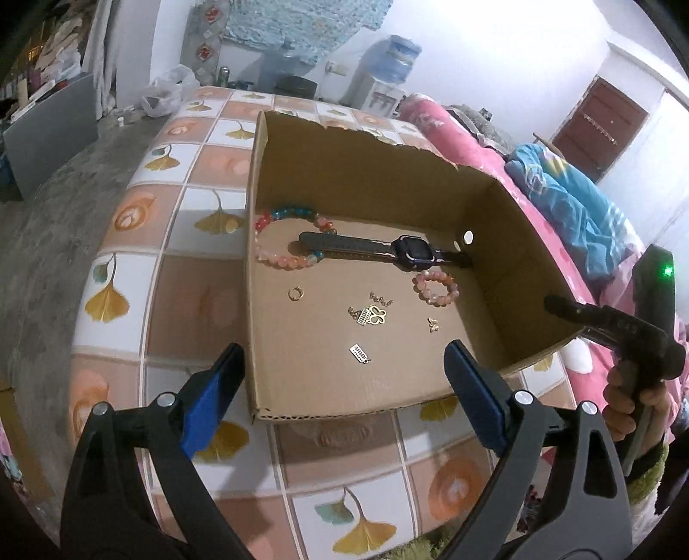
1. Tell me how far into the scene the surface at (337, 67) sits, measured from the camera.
It's roughly 1.580 m from the lens.
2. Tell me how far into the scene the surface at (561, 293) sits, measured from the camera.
It's roughly 0.213 m from the lens.
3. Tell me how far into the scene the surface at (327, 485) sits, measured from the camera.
It's roughly 0.148 m from the lens.
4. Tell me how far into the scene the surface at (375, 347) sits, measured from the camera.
It's roughly 0.227 m from the lens.
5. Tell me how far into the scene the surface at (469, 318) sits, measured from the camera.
It's roughly 0.286 m from the lens.
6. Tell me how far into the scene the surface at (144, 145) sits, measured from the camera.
It's roughly 0.873 m from the lens.
